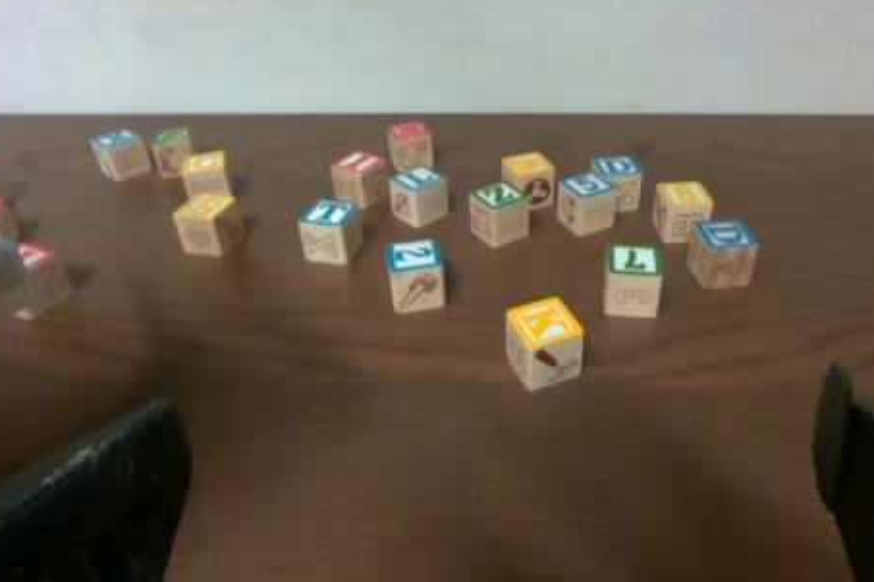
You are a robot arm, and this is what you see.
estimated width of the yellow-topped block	4 centimetres
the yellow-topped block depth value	30 centimetres
